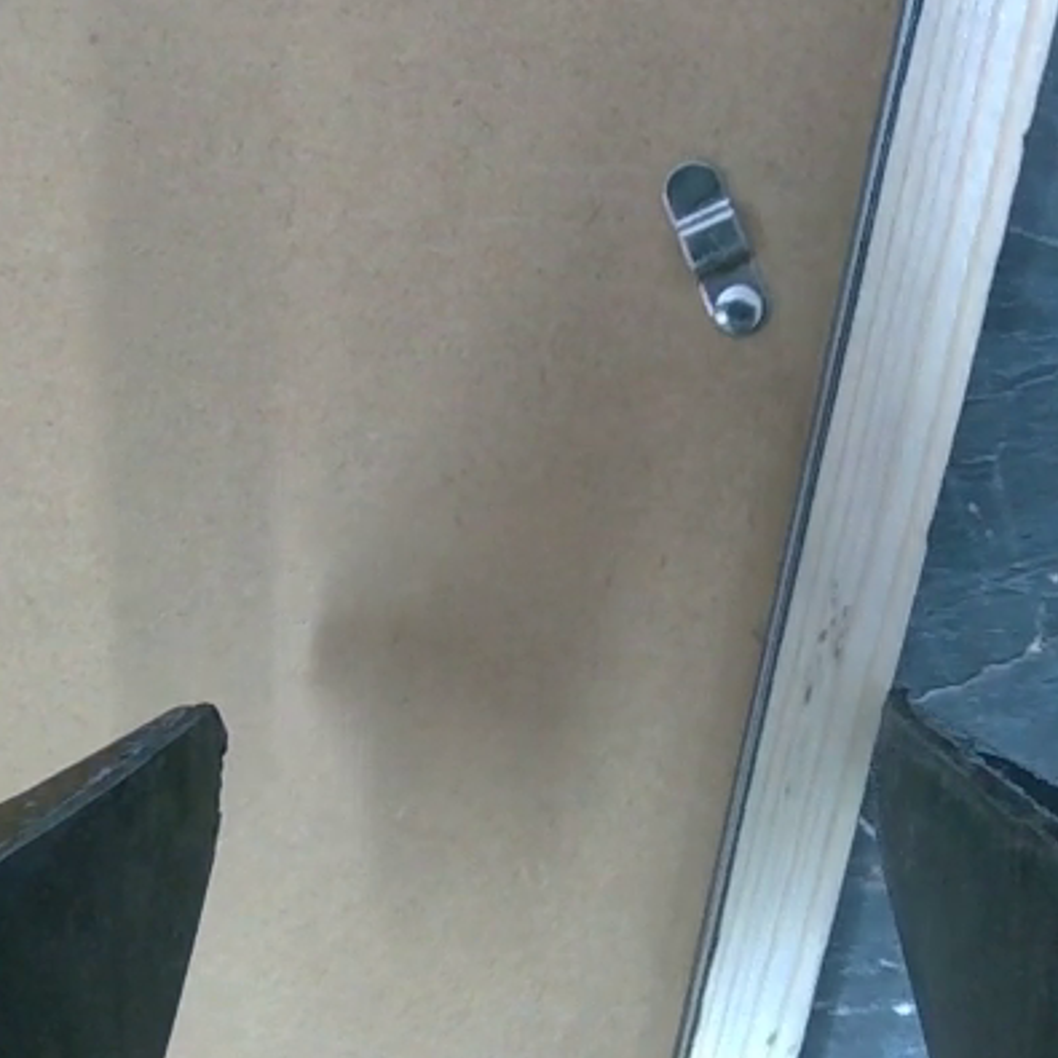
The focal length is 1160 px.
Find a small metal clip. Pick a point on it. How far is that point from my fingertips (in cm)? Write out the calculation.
Where the fingertips would meet: pixel (541, 729), depth ≈ 15.0 cm
Small metal clip: pixel (713, 239), depth ≈ 15.9 cm
Forward = object depth - fingertip depth = 15.9 - 15.0 = 0.9 cm
Right of the fingertips ≈ 2.3 cm
Down from the fingertips ≈ -6.6 cm
Total distance = sqrt(forward^2 + right^2 + down^2) = sqrt(0.9^2 + 2.3^2 + (-6.6)^2) = 7.0 cm
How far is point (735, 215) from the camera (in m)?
0.158
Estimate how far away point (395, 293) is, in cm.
16.7
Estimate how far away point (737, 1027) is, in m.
0.171
